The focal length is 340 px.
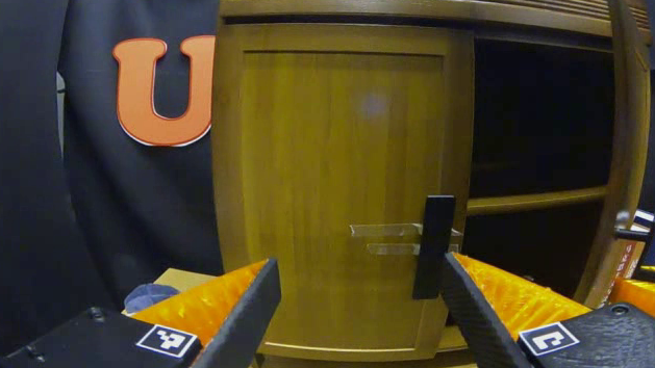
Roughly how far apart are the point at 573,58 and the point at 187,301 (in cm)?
46.8

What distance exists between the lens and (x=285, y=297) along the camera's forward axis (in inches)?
15.06

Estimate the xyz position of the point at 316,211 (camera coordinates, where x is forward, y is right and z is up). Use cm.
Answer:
(34.0, -1.2, -3.2)

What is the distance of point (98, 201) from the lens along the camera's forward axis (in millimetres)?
716

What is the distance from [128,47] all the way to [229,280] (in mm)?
771

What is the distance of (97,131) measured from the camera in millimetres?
660

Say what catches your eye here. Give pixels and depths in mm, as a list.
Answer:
- black vertical handle [436,245]: 310 mm

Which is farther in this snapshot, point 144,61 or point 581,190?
point 144,61

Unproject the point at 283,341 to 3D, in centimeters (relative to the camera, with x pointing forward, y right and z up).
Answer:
(41.4, -6.5, -25.1)

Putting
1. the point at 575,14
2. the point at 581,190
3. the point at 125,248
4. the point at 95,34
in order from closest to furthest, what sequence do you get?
the point at 575,14 → the point at 581,190 → the point at 95,34 → the point at 125,248

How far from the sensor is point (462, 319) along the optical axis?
12.2 centimetres

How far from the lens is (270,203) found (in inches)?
13.38

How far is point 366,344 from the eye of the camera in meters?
0.405

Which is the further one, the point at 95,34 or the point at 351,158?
the point at 95,34

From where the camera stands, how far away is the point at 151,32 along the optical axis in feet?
2.099

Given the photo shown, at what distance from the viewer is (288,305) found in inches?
15.22

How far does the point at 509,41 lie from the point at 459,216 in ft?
0.708

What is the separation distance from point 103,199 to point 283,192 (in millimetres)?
659
